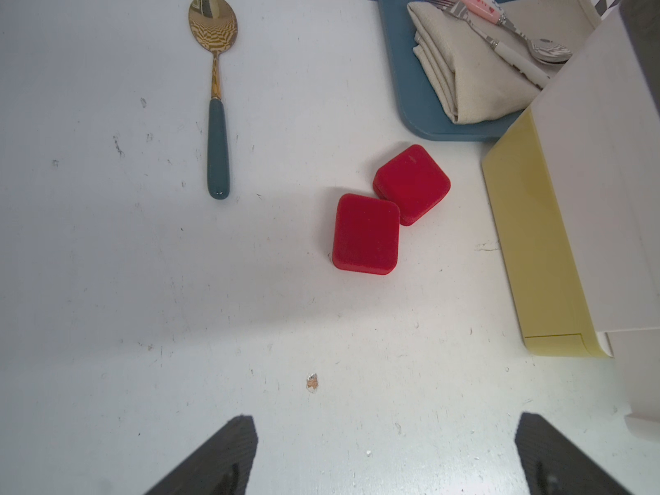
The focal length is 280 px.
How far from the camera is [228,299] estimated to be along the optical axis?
0.772 ft

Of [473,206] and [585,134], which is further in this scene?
[473,206]

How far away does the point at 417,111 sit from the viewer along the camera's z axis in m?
0.295

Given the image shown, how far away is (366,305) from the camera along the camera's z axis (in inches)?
9.45

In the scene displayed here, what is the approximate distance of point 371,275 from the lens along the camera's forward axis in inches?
9.76

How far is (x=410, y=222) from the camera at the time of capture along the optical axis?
10.01 inches

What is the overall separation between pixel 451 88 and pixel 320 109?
5.50 inches

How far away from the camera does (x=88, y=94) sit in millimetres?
280

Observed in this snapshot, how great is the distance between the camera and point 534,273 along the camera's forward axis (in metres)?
0.220

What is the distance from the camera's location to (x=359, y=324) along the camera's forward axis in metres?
0.235

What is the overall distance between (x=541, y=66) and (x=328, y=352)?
38.6cm

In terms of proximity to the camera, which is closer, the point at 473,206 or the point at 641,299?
the point at 641,299

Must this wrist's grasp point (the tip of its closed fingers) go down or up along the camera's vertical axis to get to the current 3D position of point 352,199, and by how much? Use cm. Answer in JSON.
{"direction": "up", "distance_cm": 9.4}

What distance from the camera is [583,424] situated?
0.724 ft

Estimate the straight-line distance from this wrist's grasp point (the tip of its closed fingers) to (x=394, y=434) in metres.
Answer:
0.154

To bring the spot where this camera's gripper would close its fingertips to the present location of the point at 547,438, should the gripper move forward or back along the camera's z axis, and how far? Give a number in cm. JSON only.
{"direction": "back", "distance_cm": 2.5}

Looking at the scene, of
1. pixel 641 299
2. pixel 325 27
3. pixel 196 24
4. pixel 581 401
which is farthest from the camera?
pixel 325 27

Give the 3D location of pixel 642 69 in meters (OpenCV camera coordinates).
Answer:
(0.179, -0.097, 0.139)

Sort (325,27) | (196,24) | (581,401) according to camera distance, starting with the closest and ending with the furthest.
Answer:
(581,401) → (196,24) → (325,27)

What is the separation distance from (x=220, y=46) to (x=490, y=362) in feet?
1.257

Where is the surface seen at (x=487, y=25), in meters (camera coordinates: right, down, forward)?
(0.186, -0.244, 0.315)

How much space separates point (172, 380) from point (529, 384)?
0.985ft

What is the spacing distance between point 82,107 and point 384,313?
307mm

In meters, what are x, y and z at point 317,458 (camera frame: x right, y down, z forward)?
(-0.009, 0.150, 0.205)

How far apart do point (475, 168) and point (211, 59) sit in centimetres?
29.0

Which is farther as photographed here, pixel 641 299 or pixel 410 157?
pixel 410 157

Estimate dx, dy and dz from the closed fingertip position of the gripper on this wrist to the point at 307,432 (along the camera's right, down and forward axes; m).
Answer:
(-0.031, 0.078, 0.119)
